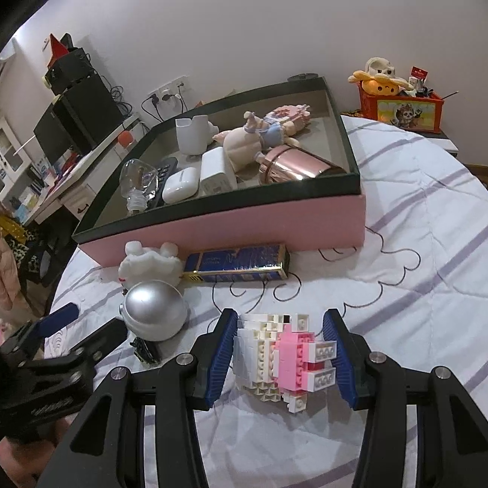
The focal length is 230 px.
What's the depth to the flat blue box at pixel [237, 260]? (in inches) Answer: 6.1 in
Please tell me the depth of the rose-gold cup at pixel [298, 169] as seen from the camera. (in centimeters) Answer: 14.0 cm
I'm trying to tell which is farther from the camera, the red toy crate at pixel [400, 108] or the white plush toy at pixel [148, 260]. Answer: the red toy crate
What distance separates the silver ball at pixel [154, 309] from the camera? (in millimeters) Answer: 127 mm
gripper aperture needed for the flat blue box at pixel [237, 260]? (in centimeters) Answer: 2.2 cm
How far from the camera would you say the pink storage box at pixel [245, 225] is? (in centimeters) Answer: 14.2 cm
